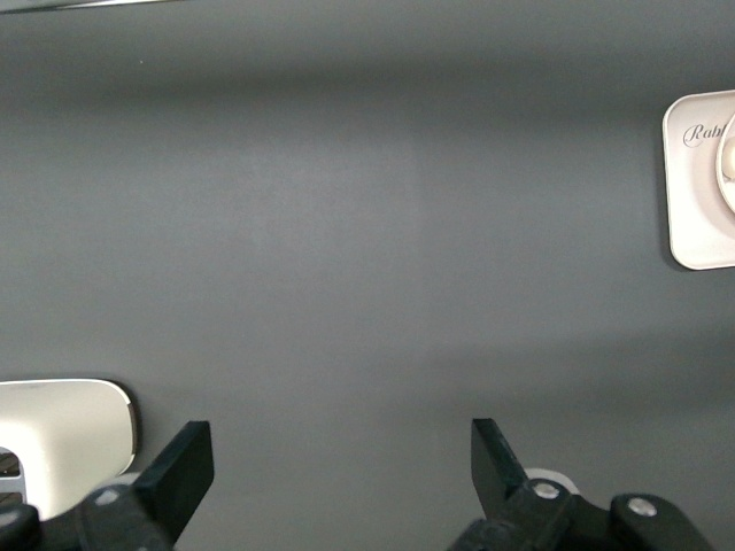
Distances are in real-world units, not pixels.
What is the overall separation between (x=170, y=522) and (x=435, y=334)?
1.612ft

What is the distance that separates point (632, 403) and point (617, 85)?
0.417 m

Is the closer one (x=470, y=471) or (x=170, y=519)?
(x=170, y=519)

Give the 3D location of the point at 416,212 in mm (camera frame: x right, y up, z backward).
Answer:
(59, 88, -583)

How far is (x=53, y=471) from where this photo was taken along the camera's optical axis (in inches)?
17.67

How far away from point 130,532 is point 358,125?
0.552 metres

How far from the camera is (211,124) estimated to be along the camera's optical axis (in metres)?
0.583

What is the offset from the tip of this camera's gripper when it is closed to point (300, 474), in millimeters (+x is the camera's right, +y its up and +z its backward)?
(-87, -204, -444)

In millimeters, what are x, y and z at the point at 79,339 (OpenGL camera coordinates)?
(-399, -81, -605)

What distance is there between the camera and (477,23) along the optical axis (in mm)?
567

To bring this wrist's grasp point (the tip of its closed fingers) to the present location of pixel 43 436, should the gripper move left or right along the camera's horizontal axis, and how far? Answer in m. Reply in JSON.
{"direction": "left", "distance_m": 0.324}

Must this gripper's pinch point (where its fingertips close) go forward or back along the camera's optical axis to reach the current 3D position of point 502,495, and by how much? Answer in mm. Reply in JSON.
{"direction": "back", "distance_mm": 50}

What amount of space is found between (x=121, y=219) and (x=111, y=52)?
0.220 metres

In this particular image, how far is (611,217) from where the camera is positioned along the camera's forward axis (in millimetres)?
577

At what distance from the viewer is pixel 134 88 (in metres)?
0.584

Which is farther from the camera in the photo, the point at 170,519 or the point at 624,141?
the point at 624,141

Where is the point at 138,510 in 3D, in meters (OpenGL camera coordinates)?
(-0.054, -0.053, -0.101)

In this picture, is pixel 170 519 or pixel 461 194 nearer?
pixel 170 519

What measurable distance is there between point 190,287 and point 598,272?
1.781 ft

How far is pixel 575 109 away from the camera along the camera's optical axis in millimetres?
570

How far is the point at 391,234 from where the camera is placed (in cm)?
58.6

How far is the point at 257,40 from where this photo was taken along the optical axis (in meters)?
0.576

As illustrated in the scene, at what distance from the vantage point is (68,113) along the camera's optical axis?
58.8 centimetres

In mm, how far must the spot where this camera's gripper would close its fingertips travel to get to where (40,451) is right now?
440

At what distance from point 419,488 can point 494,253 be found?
1.096ft
